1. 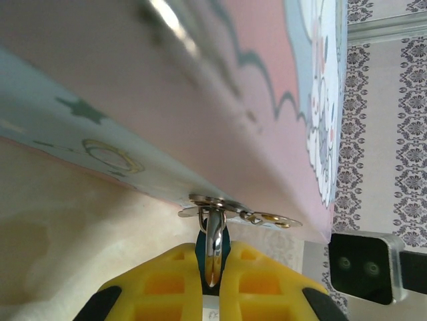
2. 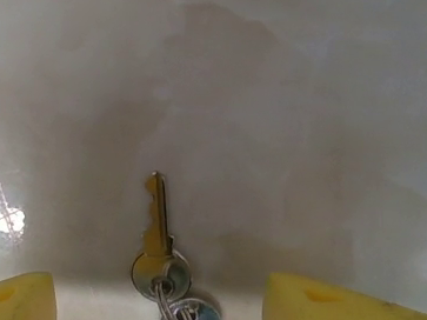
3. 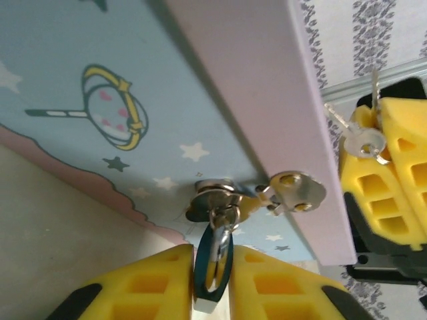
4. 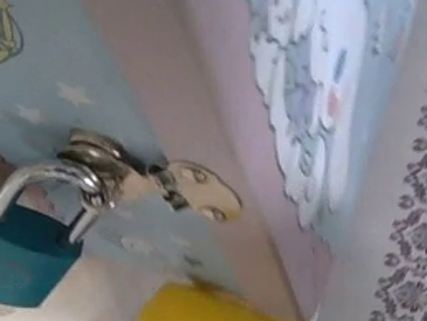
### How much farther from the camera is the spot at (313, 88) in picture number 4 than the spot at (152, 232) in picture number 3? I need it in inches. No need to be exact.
1

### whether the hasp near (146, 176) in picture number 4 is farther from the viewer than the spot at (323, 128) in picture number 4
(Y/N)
N

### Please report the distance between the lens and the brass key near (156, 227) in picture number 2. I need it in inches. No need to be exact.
4

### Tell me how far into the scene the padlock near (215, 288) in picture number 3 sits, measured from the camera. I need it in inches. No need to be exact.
3

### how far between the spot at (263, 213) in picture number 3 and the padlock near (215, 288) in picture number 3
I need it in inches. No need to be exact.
1

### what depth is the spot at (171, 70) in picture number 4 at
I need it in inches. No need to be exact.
4

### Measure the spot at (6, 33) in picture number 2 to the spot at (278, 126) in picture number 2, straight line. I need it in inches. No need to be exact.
2

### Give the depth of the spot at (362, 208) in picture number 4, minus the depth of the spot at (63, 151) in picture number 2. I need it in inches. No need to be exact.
24

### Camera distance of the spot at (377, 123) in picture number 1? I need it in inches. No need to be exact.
24

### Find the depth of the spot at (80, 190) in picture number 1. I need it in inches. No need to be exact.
4

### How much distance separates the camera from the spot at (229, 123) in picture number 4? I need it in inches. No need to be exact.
4

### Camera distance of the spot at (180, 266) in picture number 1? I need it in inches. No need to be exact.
3

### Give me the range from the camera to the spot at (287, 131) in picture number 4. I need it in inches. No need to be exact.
5

